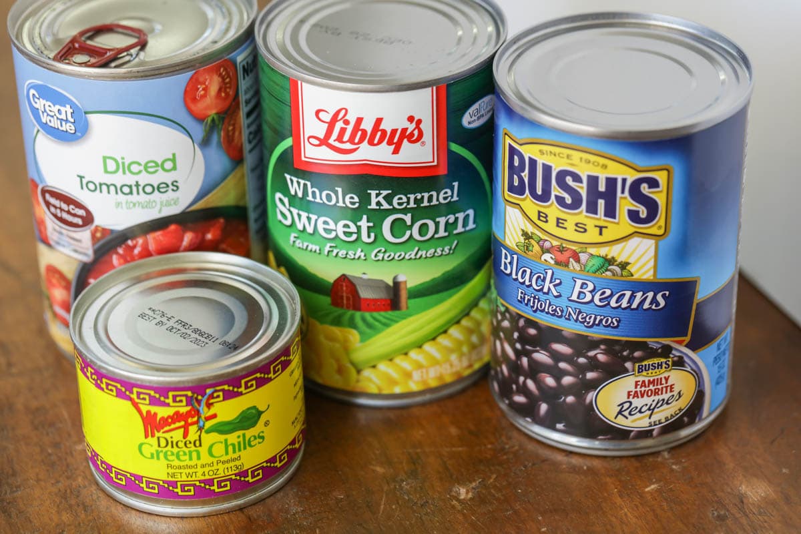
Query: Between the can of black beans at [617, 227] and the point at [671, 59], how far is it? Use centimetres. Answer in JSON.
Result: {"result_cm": 5.8}
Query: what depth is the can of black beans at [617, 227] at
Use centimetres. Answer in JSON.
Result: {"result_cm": 50.2}
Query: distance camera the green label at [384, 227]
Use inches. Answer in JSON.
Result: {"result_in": 21.1}
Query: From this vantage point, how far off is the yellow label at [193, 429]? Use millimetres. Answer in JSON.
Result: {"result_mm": 511}
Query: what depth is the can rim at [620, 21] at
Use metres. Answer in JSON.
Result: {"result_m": 0.542}
